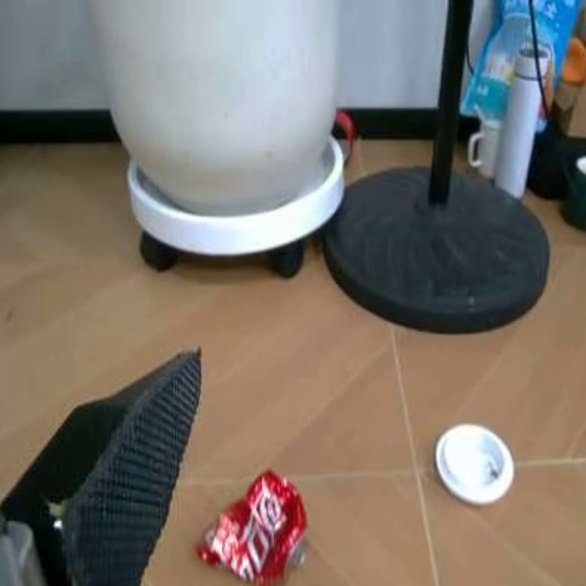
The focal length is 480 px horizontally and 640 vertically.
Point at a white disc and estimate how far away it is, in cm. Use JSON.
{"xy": [477, 460], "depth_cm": 58.6}
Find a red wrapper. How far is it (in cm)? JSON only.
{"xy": [255, 543], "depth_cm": 49.0}
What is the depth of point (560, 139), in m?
1.003
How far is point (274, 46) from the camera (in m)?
0.660
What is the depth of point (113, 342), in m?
0.730
